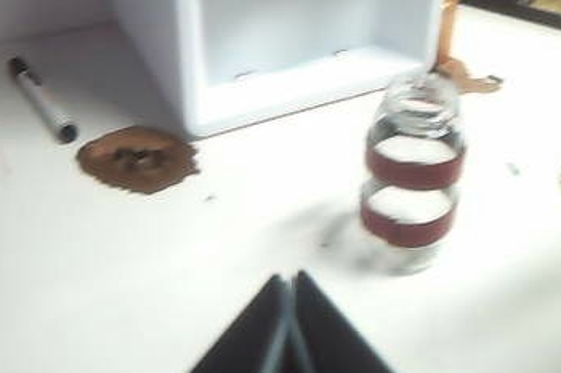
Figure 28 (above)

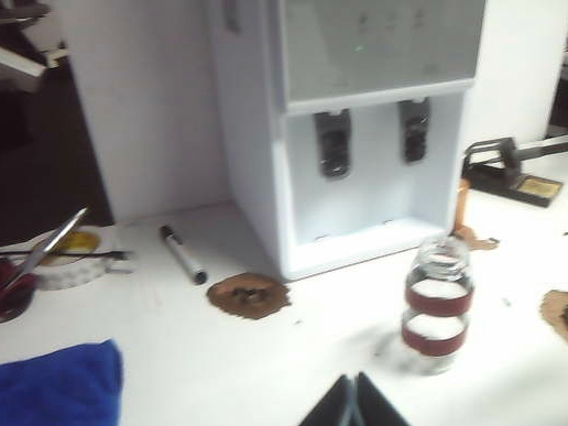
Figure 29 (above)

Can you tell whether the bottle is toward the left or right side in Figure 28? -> Right.
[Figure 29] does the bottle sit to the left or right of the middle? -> Right.
